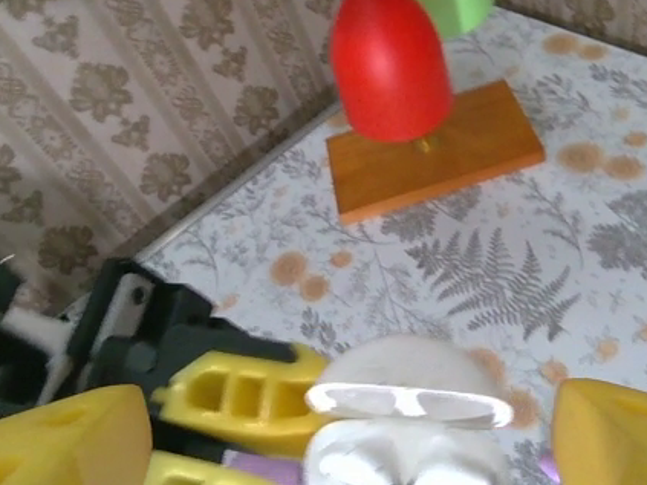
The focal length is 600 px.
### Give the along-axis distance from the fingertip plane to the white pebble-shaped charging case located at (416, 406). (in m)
0.034

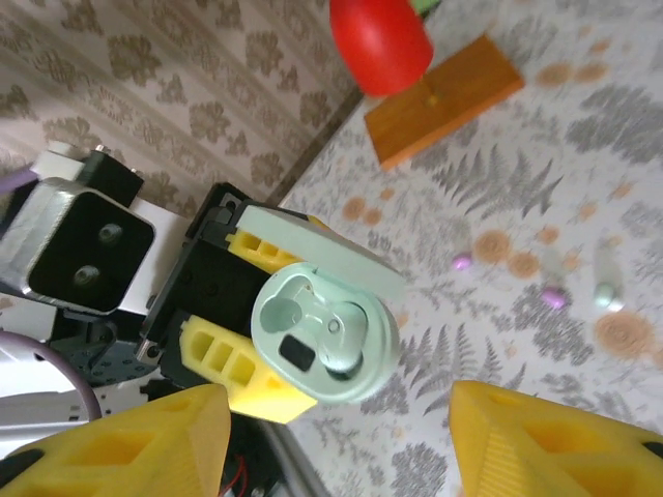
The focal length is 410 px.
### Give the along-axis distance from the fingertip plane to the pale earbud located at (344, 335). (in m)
0.034

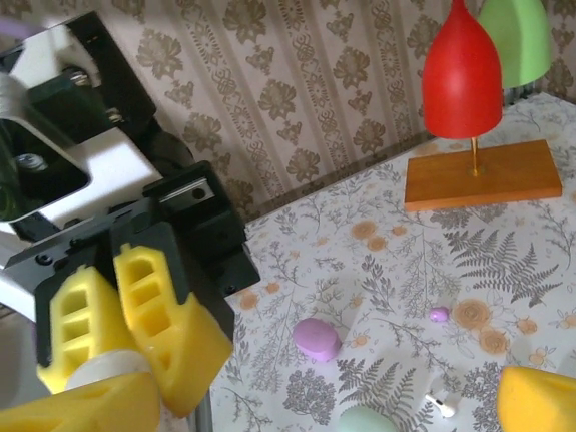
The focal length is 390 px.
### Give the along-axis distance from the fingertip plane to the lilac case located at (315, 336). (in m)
0.296

